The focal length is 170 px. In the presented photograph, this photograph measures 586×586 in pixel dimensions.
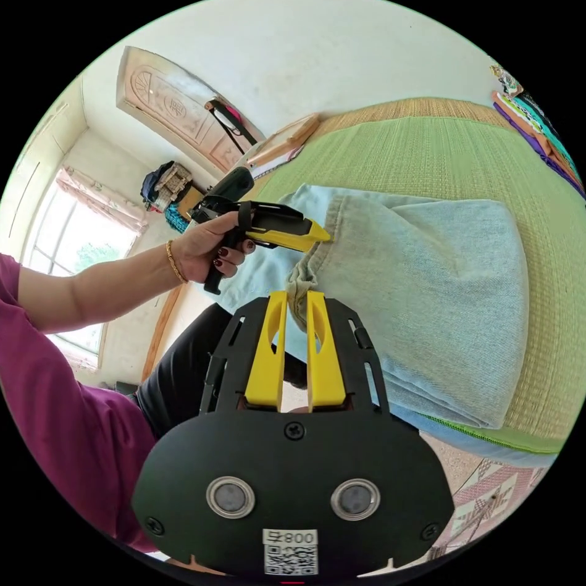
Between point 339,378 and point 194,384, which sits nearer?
point 339,378

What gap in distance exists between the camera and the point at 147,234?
216.4 cm

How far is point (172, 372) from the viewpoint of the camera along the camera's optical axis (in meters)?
0.330

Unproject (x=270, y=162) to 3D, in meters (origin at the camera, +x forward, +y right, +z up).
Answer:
(0.721, -0.116, 0.648)

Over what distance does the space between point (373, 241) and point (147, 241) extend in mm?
3290

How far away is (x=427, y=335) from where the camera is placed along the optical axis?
0.457 ft

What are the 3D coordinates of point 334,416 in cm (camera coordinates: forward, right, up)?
(4.7, 1.3, -4.0)

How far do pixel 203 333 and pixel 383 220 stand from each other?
0.457 meters

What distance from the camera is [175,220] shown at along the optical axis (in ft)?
6.718

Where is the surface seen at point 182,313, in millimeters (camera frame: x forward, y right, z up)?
(2312, -1679, -298)

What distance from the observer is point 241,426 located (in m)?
0.044

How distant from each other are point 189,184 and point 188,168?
0.706ft

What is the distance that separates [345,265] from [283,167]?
0.660 meters

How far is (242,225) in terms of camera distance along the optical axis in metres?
0.191

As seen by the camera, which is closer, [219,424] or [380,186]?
[219,424]

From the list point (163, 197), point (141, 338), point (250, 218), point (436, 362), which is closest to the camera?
point (436, 362)

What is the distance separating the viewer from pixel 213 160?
5.086 ft

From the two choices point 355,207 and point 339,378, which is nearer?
point 339,378

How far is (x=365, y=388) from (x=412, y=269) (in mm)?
178

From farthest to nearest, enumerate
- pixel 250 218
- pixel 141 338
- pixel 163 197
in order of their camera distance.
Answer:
pixel 141 338 > pixel 163 197 > pixel 250 218

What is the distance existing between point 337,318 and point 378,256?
163 mm

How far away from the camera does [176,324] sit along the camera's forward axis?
92.21 inches

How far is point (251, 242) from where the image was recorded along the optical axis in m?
0.221
